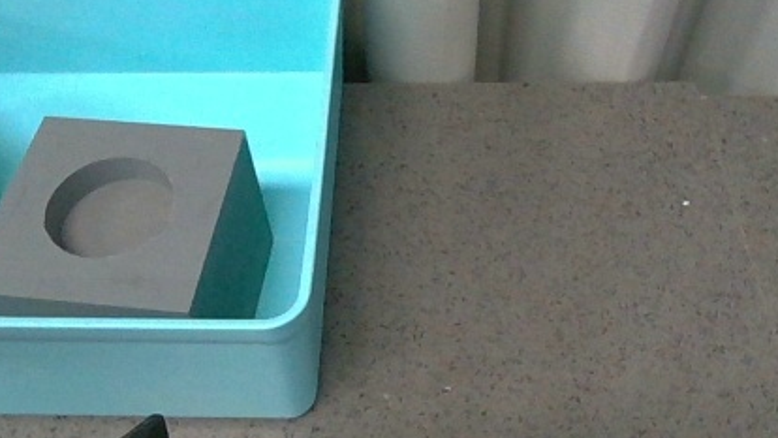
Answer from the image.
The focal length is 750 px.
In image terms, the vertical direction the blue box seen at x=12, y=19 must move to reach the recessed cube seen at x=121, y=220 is down.
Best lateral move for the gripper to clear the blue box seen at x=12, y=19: right.
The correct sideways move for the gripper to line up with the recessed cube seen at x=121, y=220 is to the left.
